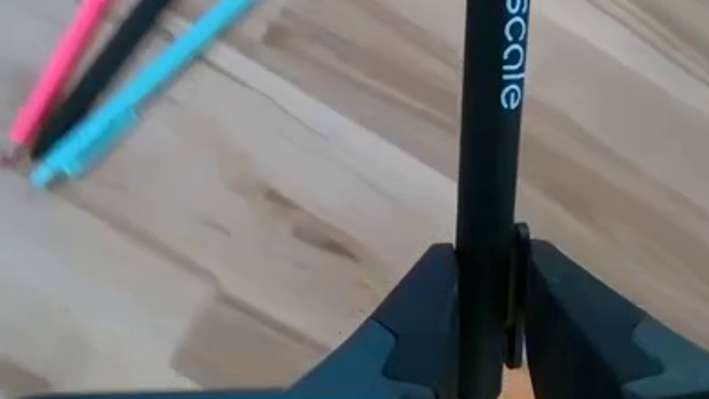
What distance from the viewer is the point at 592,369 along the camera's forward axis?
2.60 inches

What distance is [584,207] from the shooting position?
0.256m

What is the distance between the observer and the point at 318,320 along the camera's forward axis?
0.872ft

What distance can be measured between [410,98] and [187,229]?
114 mm

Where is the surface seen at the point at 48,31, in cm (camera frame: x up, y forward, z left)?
(7.6, 28.3, 13.6)

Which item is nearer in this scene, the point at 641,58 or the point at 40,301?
the point at 641,58

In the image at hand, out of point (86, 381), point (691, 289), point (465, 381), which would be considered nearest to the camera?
point (465, 381)

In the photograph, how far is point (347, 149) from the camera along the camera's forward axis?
268 millimetres

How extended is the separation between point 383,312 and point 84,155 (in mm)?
236

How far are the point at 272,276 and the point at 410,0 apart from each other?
13.9 centimetres

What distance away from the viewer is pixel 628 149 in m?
0.256

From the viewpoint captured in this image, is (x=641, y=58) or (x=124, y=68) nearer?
(x=641, y=58)

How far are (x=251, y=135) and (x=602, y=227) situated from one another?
16.4 centimetres

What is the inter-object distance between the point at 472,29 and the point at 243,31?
0.205 m

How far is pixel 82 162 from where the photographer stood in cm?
27.8

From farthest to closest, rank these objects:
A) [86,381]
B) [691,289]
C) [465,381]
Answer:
[86,381], [691,289], [465,381]

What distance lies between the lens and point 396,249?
264mm

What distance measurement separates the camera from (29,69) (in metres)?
0.283

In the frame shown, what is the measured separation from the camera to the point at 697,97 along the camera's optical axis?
25.3 cm

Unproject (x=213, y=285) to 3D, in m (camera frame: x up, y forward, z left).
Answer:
(-0.037, 0.271, 0.060)

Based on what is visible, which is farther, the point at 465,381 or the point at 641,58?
the point at 641,58

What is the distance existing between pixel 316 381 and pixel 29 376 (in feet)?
0.848

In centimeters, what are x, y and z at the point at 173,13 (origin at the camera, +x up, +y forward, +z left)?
(8.5, 27.8, 8.1)
